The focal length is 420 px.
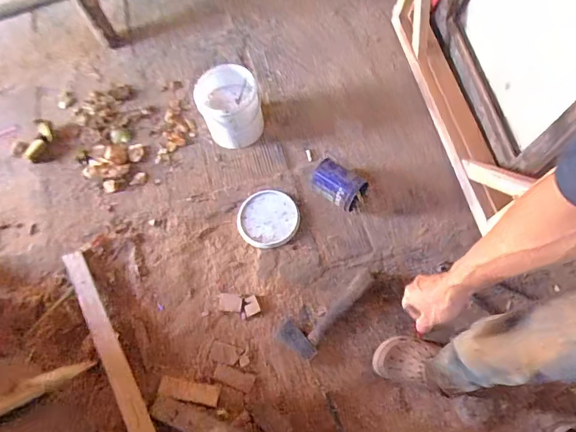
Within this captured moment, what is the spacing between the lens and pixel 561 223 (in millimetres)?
410

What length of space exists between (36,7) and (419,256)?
1523 millimetres

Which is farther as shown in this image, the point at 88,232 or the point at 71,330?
the point at 88,232

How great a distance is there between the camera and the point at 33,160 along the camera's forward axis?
1.325 m

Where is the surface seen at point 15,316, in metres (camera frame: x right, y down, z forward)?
(-0.761, 0.279, 1.169)

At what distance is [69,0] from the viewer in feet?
4.724

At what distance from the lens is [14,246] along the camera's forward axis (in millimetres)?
1248

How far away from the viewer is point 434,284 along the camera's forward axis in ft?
1.981

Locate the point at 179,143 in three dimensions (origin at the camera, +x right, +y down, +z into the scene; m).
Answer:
(-0.347, -0.232, 1.342)

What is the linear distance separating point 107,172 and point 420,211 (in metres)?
0.944

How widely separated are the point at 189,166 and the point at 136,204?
200mm

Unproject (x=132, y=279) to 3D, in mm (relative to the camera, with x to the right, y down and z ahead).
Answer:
(-450, 184, 1211)

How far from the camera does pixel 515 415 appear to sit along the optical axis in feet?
3.490

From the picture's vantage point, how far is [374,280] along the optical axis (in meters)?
1.176

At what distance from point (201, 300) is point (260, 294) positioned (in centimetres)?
17.3

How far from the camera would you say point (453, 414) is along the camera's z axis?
3.542 ft

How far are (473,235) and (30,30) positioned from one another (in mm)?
1624

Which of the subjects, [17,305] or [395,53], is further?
[395,53]

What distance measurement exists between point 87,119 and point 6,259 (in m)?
0.505

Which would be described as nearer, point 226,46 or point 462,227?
point 462,227

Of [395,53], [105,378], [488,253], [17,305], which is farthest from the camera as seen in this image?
[395,53]

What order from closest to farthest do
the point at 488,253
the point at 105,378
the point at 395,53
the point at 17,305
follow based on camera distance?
the point at 488,253 < the point at 105,378 < the point at 17,305 < the point at 395,53

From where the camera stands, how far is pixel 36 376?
3.362 feet
